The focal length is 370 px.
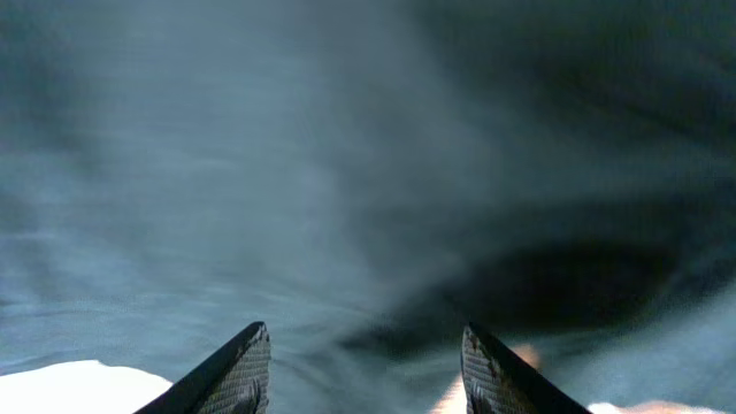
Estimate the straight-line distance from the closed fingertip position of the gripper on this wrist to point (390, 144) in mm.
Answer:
74

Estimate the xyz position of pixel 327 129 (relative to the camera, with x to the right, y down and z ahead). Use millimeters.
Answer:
(-15, -28, 132)

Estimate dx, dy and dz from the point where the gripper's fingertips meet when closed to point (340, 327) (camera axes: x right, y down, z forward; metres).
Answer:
(-0.014, 0.030, 0.106)

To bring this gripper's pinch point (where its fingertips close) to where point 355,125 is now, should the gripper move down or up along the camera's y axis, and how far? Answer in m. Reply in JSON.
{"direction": "up", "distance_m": 0.063}

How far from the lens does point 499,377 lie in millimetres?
68

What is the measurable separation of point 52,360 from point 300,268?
13.2cm

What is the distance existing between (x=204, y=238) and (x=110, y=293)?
5.3 cm

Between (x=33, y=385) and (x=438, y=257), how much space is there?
21.5cm

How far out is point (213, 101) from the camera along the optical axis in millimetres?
120

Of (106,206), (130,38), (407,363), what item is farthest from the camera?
(407,363)

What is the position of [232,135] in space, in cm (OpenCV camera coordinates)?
(-4.7, -2.5, 12.8)

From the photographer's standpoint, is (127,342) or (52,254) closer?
(52,254)

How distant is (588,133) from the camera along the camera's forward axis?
5.80 inches

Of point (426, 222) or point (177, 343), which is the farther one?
point (177, 343)

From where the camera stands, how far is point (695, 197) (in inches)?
6.12

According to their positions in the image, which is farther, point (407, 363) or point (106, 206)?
point (407, 363)

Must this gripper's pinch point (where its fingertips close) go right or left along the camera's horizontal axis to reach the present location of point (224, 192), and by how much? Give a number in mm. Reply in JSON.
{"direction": "left", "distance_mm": 54}

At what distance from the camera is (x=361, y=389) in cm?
22.6

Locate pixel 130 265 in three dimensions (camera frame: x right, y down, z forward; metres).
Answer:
(-0.099, 0.024, 0.154)

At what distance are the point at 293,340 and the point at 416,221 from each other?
0.098 m

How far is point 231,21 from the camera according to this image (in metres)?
0.107

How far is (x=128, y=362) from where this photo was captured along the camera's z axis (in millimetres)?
191

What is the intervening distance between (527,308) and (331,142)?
0.429ft

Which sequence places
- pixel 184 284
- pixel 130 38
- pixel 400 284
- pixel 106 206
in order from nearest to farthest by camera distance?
pixel 130 38, pixel 106 206, pixel 184 284, pixel 400 284

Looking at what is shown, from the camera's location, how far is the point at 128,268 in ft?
0.508

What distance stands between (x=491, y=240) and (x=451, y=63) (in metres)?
0.085

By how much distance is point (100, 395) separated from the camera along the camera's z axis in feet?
0.664
